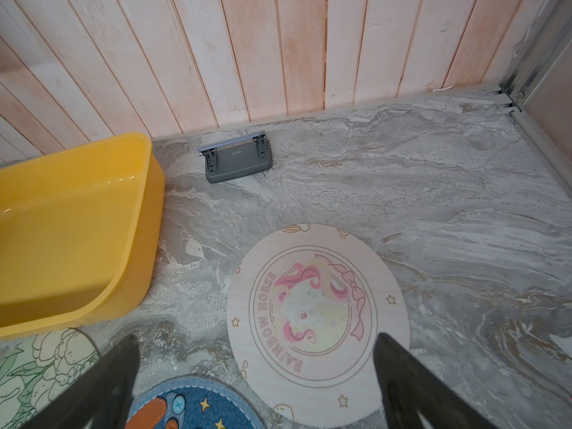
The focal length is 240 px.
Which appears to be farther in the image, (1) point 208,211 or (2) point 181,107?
(2) point 181,107

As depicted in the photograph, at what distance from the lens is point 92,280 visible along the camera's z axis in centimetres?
29.8

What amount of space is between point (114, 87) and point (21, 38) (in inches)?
5.27

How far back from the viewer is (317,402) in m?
0.215

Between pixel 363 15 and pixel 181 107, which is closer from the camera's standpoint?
pixel 363 15

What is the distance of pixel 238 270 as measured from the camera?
285mm

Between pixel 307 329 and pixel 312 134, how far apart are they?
0.887ft

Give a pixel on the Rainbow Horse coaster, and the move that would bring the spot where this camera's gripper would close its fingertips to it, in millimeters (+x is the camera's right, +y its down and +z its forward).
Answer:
[319,316], offset (43, 47, 157)

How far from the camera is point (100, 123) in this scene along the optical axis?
438 mm

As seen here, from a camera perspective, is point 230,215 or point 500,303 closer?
point 500,303

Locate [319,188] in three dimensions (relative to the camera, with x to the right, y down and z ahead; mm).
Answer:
(43, -33, 334)

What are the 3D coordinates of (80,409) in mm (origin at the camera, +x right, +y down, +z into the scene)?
(-55, 49, 59)

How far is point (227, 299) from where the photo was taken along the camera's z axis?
270 mm

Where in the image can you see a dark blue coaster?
(189, 405)

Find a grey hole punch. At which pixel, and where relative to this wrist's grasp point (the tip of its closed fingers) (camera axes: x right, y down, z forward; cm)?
(237, 161), offset (-6.5, -12.5, 26.4)

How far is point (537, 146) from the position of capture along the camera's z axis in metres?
0.334

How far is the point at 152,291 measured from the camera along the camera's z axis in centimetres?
28.5

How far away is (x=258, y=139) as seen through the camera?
14.17 inches

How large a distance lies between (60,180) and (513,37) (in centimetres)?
69.7

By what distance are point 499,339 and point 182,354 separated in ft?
0.968

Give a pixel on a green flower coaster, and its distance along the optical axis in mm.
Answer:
[33, 374], 250 mm
